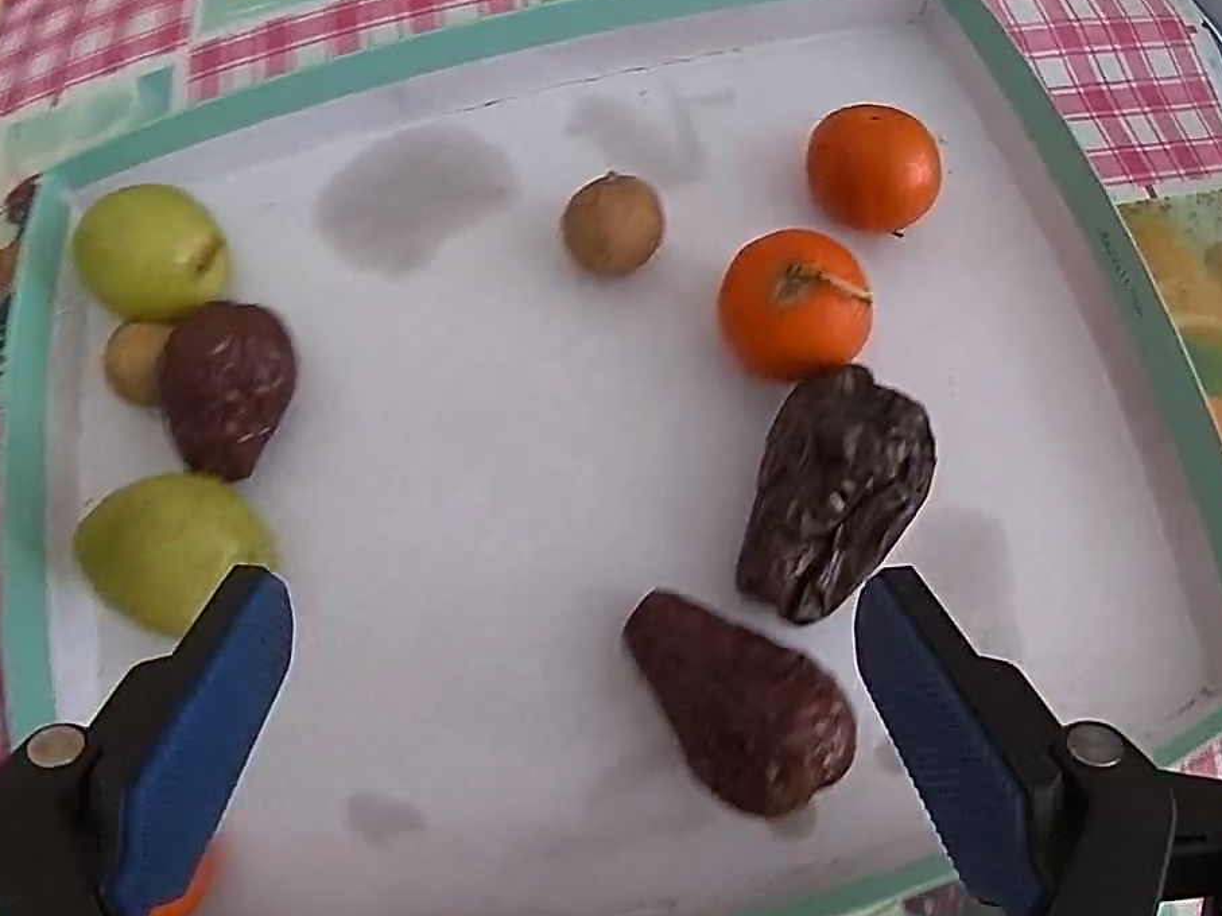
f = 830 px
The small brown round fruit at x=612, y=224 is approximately 2.6 centimeters in width.
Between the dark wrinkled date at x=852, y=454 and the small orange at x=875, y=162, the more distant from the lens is the small orange.
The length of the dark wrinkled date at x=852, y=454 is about 5.1 centimeters.
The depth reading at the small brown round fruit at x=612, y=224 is 19.5 centimeters.
